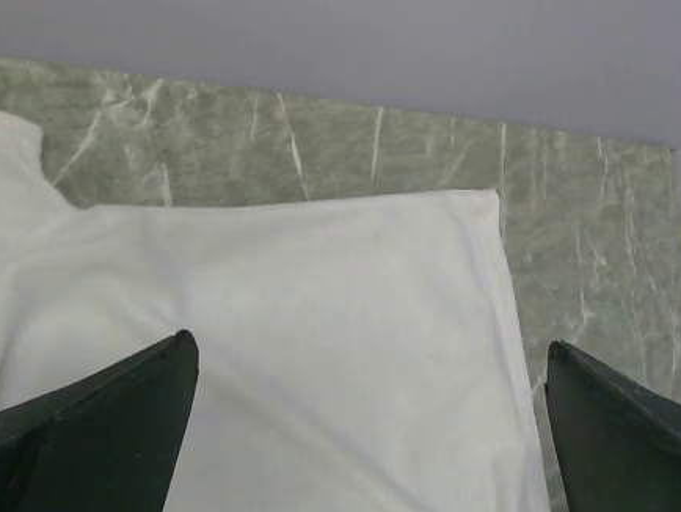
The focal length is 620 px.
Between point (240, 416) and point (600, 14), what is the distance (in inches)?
13.93

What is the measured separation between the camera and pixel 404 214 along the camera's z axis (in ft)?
1.616

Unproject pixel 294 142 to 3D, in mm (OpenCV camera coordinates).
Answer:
(-33, -82, 450)

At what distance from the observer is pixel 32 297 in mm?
339

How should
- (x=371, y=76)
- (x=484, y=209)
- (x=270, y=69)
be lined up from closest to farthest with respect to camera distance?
1. (x=270, y=69)
2. (x=371, y=76)
3. (x=484, y=209)

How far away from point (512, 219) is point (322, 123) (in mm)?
210

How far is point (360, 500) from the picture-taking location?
41.8cm

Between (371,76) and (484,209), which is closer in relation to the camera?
(371,76)

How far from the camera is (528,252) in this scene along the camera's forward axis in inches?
22.36

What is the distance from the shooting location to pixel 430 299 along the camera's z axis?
1.608 ft

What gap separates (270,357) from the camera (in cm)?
40.5

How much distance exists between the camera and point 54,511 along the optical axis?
0.299 ft

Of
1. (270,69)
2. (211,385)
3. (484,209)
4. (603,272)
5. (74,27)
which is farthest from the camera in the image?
(603,272)

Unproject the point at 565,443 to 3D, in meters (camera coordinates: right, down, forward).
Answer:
(0.049, 0.041, 0.129)

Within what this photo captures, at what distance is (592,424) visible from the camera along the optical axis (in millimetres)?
111

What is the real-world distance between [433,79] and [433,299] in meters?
0.172

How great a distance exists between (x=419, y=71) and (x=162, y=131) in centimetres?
19.0

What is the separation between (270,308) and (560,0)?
27.0 centimetres

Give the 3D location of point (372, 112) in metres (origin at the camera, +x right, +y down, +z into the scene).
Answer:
(0.027, -0.115, 0.498)

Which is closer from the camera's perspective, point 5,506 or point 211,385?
point 5,506

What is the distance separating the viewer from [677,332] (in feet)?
2.264

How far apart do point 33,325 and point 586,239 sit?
512mm

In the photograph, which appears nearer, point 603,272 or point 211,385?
point 211,385
